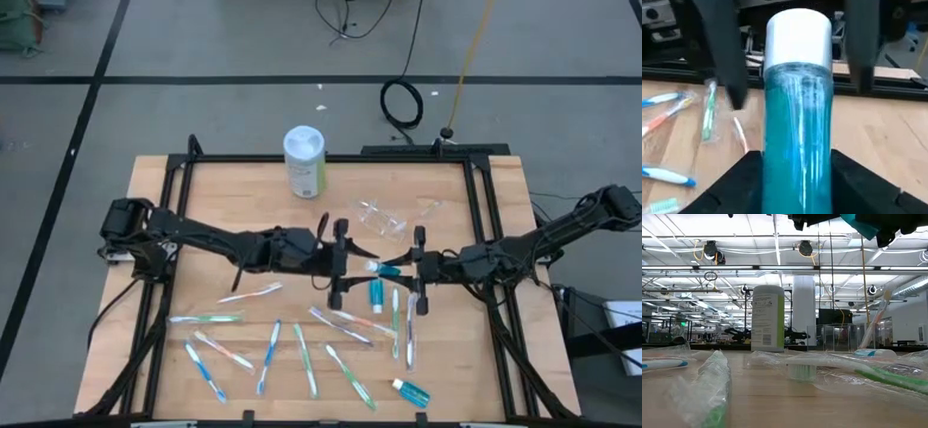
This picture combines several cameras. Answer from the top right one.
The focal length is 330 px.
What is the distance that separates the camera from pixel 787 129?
9.3 cm

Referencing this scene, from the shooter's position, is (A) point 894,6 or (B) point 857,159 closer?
(A) point 894,6

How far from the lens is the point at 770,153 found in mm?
93

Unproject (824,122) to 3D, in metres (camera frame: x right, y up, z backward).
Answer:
(0.011, -0.005, -0.097)

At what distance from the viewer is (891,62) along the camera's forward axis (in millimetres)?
3196

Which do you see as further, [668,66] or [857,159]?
[668,66]

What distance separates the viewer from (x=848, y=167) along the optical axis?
0.301 ft

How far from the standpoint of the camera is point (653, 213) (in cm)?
35.8

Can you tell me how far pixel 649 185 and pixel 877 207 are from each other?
1.288ft

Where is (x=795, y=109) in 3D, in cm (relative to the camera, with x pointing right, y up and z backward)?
(0.3, -0.1, -9.5)

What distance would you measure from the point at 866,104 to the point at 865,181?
62.0cm

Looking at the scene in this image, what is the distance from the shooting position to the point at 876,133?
59.5 cm

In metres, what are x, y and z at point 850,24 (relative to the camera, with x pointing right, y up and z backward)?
(0.022, 0.029, -0.118)

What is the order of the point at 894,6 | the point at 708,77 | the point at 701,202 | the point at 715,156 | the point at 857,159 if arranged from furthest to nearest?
the point at 708,77, the point at 857,159, the point at 715,156, the point at 894,6, the point at 701,202

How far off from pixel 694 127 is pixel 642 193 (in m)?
0.16

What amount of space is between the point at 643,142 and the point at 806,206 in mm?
445

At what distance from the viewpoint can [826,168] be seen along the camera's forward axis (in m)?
0.09

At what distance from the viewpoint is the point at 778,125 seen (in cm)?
9.5

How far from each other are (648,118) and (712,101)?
117 millimetres

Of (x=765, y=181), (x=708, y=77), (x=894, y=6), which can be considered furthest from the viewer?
(x=708, y=77)

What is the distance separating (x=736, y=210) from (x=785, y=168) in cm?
2.6

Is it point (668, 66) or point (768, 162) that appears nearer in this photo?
point (768, 162)

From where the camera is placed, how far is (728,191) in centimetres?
7.3
